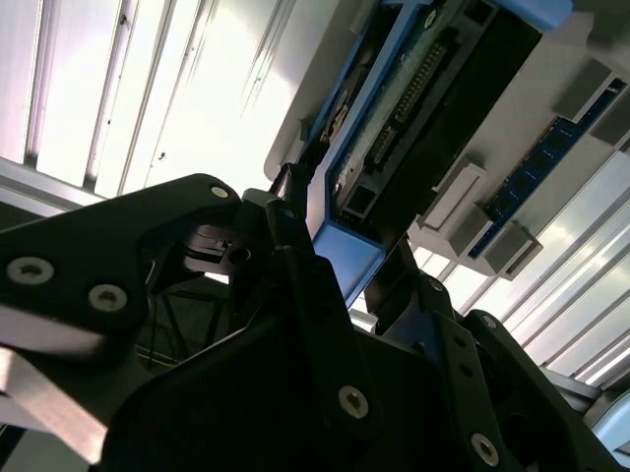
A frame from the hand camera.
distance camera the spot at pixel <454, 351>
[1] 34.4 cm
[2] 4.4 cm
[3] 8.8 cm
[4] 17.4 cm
3

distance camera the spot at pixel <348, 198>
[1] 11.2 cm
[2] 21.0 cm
1

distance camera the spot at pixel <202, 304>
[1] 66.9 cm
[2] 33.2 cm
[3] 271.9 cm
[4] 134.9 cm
4

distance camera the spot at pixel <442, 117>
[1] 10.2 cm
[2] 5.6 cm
1

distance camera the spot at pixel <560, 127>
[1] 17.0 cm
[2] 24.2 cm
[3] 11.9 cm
2

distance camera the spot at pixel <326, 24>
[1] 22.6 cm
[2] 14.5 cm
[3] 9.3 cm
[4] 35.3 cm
1

